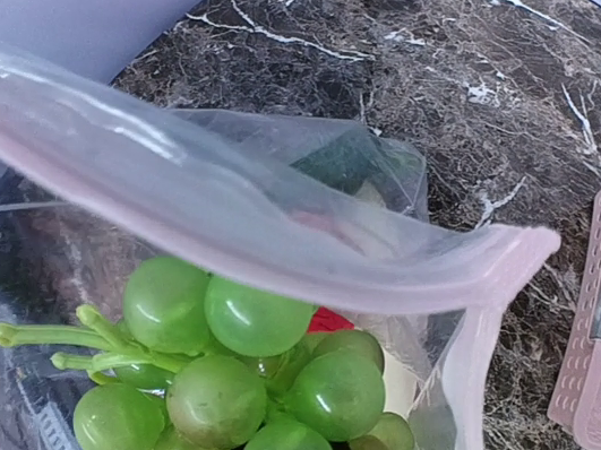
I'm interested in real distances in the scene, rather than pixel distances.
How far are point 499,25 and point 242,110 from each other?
302mm

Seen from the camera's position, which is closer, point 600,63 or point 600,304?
point 600,304

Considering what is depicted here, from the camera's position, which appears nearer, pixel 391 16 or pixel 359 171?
pixel 359 171

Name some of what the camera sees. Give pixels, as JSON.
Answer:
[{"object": "pink zip strip", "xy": [277, 277]}]

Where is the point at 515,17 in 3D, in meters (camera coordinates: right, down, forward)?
(0.246, -0.235, 0.351)

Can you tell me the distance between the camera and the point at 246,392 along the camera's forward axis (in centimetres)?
7.5

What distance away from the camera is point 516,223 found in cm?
28.8

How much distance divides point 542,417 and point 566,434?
0.092 feet

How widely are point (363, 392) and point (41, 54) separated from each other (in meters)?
0.544

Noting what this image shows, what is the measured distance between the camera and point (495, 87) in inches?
13.02

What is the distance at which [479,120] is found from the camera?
0.324m

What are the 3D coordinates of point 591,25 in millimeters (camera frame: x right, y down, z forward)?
(344, -233, 325)

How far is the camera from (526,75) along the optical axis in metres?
0.326

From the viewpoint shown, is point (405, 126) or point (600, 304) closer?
point (600, 304)

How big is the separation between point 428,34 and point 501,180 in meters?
0.183

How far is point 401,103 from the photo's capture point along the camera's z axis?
350 mm

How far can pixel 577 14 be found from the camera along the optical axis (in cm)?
33.4

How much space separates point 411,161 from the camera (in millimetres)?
328
